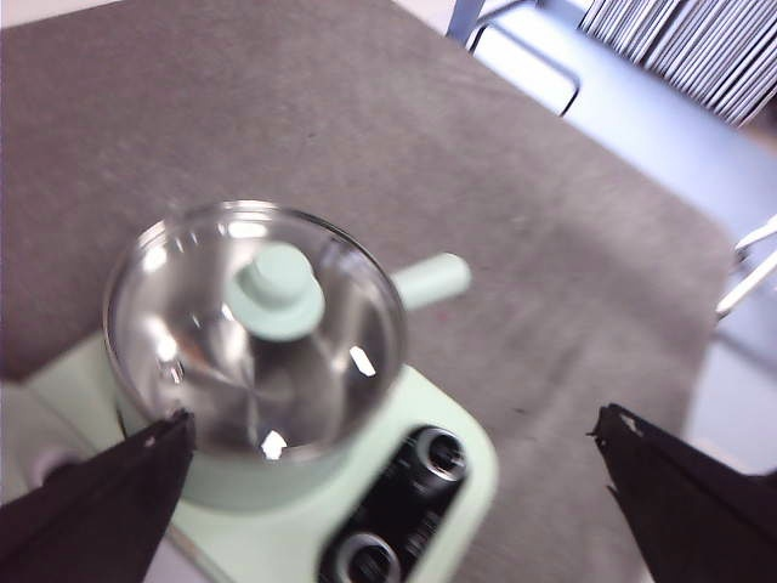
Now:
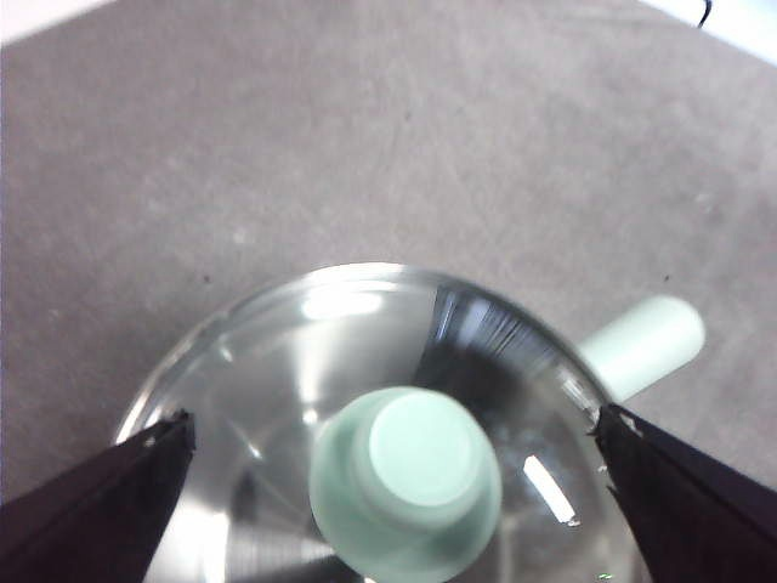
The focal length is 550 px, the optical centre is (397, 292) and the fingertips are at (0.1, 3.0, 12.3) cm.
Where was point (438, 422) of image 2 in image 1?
[292, 257]
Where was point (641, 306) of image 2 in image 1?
[435, 258]
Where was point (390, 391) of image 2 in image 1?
[270, 247]
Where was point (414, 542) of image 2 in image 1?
[275, 308]
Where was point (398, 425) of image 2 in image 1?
[272, 256]
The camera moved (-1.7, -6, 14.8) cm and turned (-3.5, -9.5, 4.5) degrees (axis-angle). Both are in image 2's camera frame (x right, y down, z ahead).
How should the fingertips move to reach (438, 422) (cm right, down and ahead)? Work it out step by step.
Match in image 1: (292, 257)
Lens distortion: small
With the camera's turn undone = (292, 257) rotated by (3.5, 9.5, -4.5) degrees = (380, 229)
Parallax in y = 229 - 422 = -193 px
Pixels from centre = 229 - 292 = -63 px
Depth = (focal length × move down - pixels from centre × move ahead) / parallax = (550 × (-6) - (-63) × 14.8) / (-193) = (-3300 - (-932.4)) / (-193) = -2367.6 / (-193) = 12.3 cm
Right of the camera = (x - centre x) × depth / focal length = (438 - 397) × 12.3 / 550 = 0.9 cm
Down from the camera = (y - centre y) × depth / focal length = (422 - 292) × 12.3 / 550 = 2.9 cm
From the fingertips = (right, down, depth) - fingertips = (0.9, 2.9, 12.3) - (0.1, 3.0, 12.3) = (0.8, -0.1, 0.0) cm
Would closing now pinch that exact spot? yes
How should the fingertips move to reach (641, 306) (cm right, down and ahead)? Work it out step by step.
Match in image 1: (435, 258)
Lens distortion: small
With the camera's turn undone = (435, 258) rotated by (3.5, 9.5, -4.5) degrees = (525, 216)
Parallax in x = 525 - 641 = -116 px
Pixels from centre = 525 - 397 = 128 px
Depth = (focal length × move right - pixels from centre × move ahead) / parallax = (550 × (-1.7) - 128 × 14.8) / (-116) = (-935 - 1894.4) / (-116) = -2829.4 / (-116) = 24.4 cm
Right of the camera = (x - centre x) × depth / focal length = (641 - 397) × 24.4 / 550 = 10.8 cm
Down from the camera = (y - centre y) × depth / focal length = (306 - 292) × 24.4 / 550 = 0.6 cm
From the fingertips = (right, down, depth) - fingertips = (10.8, 0.6, 24.4) - (0.1, 3.0, 12.3) = (10.7, -2.4, 12.1) cm
Would closing now pinch that exact spot? no
